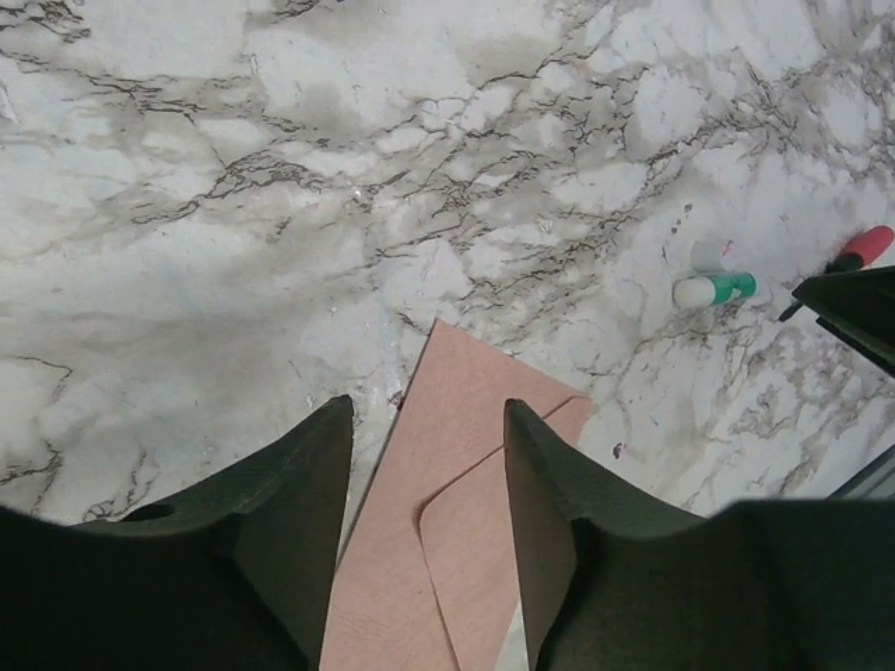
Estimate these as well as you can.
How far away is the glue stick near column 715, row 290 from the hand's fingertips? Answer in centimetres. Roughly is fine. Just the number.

25

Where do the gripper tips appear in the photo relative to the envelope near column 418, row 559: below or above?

above

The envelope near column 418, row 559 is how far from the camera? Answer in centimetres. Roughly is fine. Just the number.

25

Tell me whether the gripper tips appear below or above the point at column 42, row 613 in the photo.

above

